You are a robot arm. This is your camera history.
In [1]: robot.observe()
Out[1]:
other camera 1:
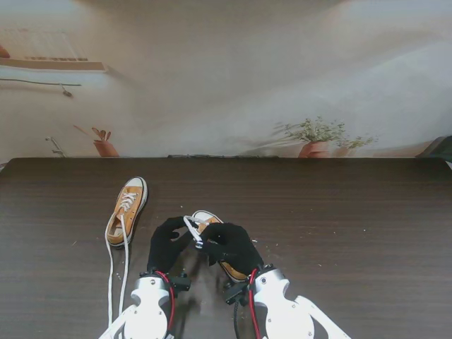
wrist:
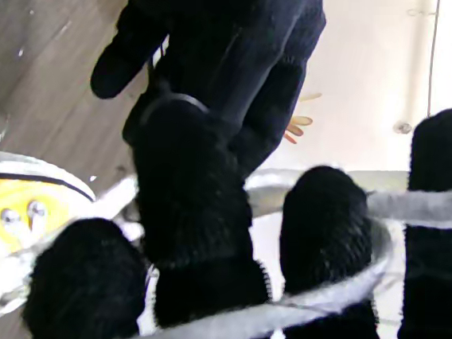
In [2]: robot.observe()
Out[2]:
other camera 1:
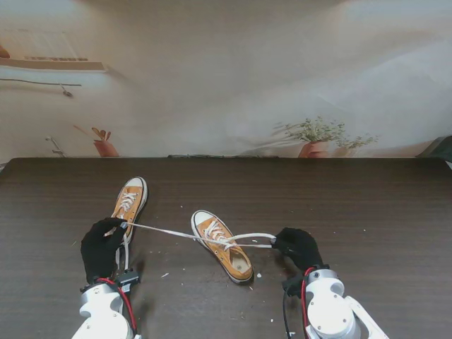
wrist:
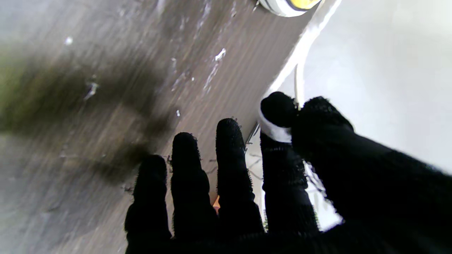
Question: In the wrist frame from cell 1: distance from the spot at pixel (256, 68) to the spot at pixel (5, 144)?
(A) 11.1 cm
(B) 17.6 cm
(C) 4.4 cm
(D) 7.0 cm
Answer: B

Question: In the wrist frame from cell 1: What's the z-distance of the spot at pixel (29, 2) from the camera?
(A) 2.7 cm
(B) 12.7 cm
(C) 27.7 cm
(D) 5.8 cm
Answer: C

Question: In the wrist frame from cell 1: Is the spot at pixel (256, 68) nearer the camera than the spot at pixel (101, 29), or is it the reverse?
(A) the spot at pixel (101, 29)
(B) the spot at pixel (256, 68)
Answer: B

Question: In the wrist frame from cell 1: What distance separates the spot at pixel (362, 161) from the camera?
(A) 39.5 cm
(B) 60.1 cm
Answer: B

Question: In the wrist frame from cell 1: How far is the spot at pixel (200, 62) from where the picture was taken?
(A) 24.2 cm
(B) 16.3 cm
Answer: B

